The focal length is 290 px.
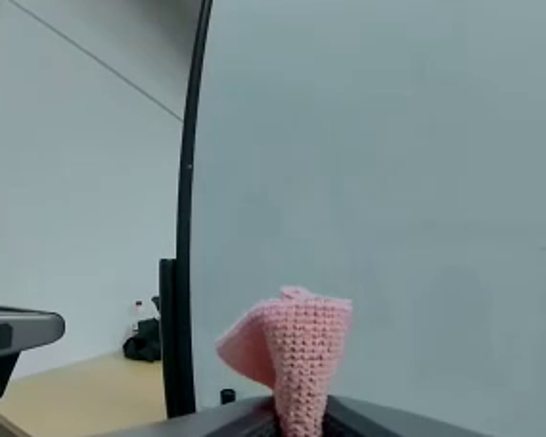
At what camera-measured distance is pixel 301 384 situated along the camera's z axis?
0.264ft

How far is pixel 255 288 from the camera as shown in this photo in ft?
1.002

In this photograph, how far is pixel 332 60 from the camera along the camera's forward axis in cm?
32.1

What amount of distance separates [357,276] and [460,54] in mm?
280

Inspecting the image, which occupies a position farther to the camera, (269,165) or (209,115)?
(209,115)

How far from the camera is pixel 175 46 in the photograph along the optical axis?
1.867 meters

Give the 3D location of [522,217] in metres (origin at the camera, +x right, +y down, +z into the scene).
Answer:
(0.244, -0.008, 0.226)

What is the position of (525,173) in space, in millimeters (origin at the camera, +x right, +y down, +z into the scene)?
(253, -55, 231)

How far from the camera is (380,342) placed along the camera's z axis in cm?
25.3

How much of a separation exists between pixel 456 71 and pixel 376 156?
139 millimetres

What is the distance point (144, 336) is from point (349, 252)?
1.252 meters

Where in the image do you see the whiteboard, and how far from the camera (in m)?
(508, 200), 0.233 m

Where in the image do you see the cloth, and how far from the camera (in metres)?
[292,409], 0.079 metres

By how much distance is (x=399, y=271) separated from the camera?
25.9 cm

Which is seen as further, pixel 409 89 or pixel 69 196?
pixel 69 196

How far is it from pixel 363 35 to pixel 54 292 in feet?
4.268

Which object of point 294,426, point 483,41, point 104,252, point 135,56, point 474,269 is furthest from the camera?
point 135,56

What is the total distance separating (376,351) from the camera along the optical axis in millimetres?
252

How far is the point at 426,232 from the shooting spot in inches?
10.10
